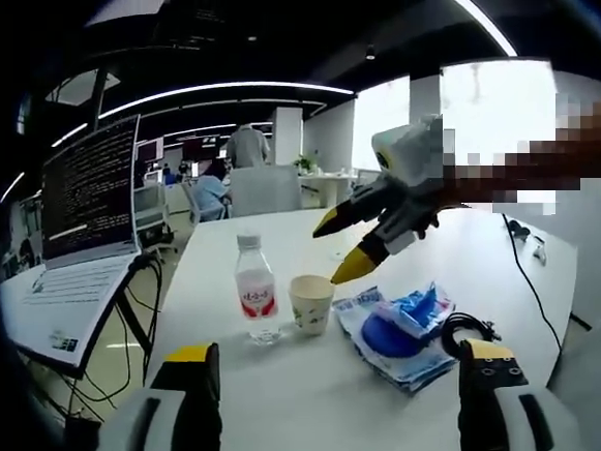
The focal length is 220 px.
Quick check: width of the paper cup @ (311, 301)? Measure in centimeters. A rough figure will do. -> About 6 cm
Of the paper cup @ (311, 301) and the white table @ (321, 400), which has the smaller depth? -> The white table
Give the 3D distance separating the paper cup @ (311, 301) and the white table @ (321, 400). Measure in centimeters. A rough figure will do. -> About 14 cm
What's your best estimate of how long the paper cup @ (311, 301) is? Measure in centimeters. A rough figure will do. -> About 9 cm
